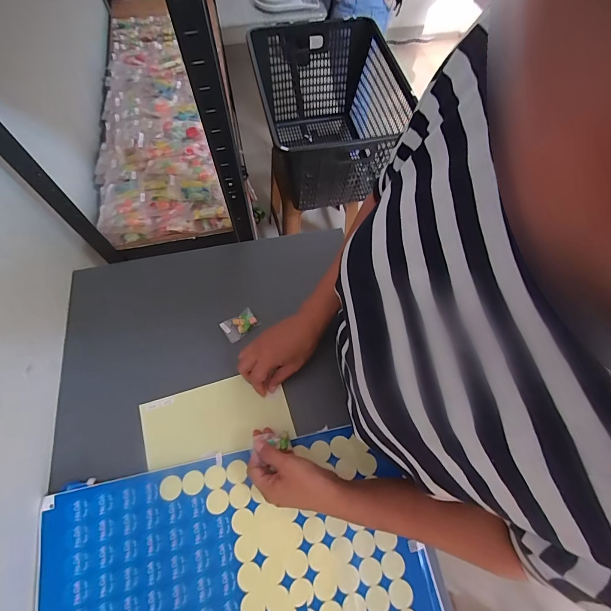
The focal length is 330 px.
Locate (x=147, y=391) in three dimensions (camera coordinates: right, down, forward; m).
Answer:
(-0.265, 0.145, 0.560)

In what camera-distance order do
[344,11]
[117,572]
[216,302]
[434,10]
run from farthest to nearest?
[434,10]
[344,11]
[216,302]
[117,572]

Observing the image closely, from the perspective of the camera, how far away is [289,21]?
43.20 inches

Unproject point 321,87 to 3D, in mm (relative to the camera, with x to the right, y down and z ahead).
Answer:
(57, -774, 1185)

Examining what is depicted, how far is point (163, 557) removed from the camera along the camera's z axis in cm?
41.8

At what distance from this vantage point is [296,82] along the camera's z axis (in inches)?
45.77

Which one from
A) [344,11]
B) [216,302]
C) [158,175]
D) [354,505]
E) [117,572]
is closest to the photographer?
[354,505]

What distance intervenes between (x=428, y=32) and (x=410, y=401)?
259.4 cm

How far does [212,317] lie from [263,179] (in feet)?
4.09

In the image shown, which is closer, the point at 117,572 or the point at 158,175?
the point at 117,572

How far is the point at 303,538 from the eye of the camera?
0.43 m

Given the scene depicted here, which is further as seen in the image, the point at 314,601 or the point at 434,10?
the point at 434,10

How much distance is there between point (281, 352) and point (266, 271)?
181 millimetres

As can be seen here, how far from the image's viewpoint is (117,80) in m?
0.77

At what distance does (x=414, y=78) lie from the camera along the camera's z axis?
2.25m

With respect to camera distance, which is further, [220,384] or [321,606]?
[220,384]

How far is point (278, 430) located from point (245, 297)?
23.3 centimetres

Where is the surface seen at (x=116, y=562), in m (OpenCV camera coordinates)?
(-0.236, 0.321, 0.418)

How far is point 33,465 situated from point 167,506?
0.21 meters

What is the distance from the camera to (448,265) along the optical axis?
9.44 inches

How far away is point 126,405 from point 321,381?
0.32 meters

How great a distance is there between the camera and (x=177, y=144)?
693 mm

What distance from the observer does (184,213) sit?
2.112 feet
